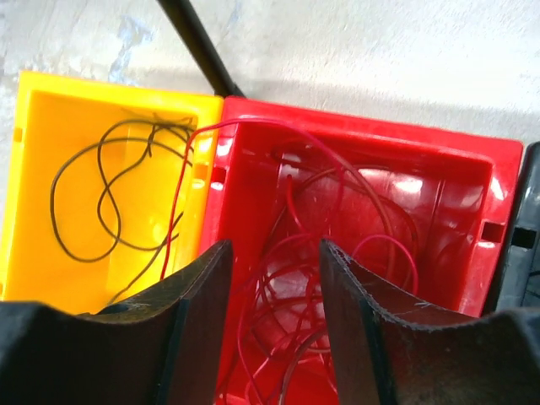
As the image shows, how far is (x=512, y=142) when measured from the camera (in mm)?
119

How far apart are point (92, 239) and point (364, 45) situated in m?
0.222

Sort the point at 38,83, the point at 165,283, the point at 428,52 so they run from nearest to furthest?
the point at 165,283 → the point at 38,83 → the point at 428,52

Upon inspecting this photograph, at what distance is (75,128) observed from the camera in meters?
0.196

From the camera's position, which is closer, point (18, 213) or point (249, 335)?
point (18, 213)

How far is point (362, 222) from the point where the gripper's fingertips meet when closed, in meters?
0.078

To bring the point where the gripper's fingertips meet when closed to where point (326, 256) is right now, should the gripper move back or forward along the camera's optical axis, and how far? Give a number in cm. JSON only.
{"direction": "back", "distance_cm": 2.5}

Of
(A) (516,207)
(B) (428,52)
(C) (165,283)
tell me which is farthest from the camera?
(B) (428,52)

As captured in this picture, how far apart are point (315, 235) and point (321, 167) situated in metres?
0.043

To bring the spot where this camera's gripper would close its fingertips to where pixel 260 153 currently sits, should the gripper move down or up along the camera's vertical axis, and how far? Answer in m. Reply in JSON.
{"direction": "up", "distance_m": 0.046}

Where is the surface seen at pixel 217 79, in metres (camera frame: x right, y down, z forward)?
(-0.034, -0.072, 0.187)

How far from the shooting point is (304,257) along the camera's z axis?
0.216 meters

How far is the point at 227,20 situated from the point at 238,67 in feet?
0.112

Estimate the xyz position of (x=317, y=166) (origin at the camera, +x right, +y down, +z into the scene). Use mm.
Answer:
(26, -26, 209)

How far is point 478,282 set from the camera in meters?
0.123

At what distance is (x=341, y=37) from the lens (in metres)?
0.207

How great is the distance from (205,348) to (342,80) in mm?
176

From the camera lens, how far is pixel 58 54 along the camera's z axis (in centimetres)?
26.5

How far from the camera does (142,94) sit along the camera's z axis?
0.159 m

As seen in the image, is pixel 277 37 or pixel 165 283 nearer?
pixel 165 283

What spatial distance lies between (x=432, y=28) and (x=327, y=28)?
0.062 meters

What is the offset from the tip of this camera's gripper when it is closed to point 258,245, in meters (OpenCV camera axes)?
(-0.010, 0.005, 0.055)

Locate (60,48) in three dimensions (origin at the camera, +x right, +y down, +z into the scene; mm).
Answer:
(-175, -128, 265)

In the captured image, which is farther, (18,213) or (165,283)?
(18,213)

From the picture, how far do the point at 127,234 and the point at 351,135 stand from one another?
191mm

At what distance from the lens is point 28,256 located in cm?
18.9

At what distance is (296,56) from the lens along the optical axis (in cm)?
21.5
